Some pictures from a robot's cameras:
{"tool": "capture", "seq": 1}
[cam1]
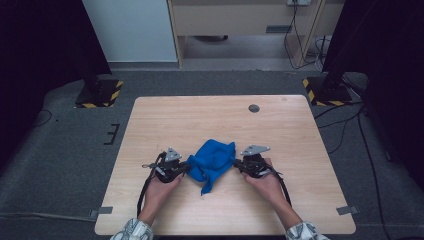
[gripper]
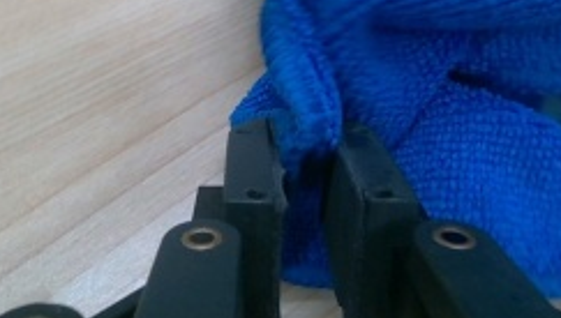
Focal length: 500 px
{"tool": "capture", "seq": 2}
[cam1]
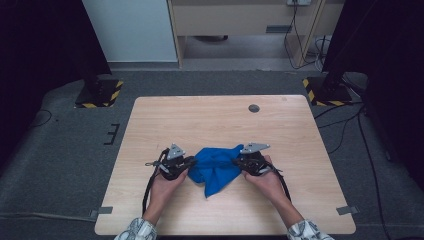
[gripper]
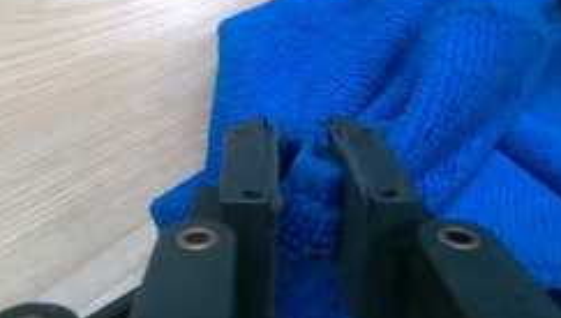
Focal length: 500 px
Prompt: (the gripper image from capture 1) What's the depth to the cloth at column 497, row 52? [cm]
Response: 12.5 centimetres.

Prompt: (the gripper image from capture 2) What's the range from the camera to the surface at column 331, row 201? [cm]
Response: 9.4 centimetres.

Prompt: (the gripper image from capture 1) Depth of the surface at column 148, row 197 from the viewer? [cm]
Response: 12.6 centimetres.

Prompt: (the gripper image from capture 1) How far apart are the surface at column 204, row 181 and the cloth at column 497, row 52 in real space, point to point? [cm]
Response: 8.0 centimetres.

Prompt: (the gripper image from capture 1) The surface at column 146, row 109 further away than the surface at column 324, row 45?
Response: Yes.

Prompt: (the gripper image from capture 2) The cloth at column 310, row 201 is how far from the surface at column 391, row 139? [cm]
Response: 2.5 centimetres.

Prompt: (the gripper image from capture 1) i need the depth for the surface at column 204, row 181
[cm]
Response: 13.0 centimetres.

